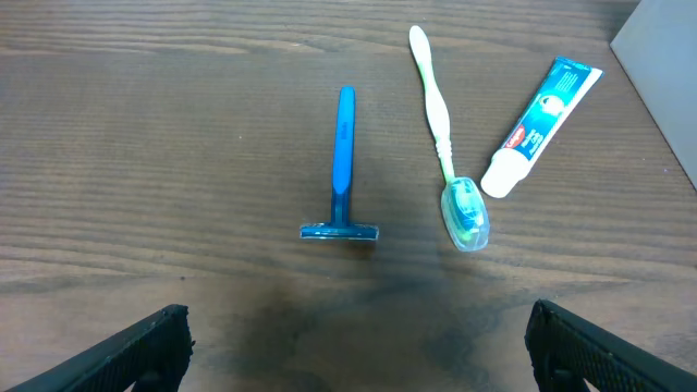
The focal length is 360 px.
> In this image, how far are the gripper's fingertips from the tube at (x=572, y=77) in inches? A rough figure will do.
9 inches
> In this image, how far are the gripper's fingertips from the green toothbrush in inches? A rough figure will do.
4 inches
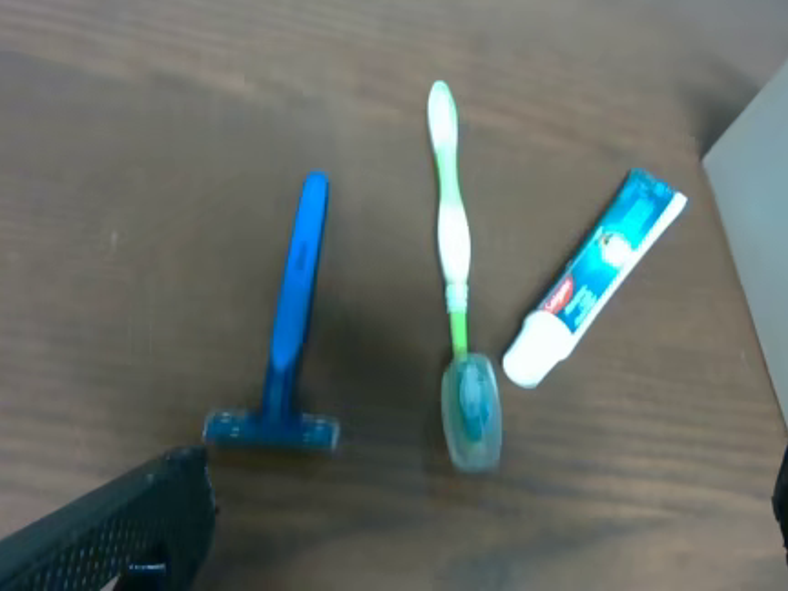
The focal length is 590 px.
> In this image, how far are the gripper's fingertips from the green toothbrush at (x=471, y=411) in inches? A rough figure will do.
4 inches
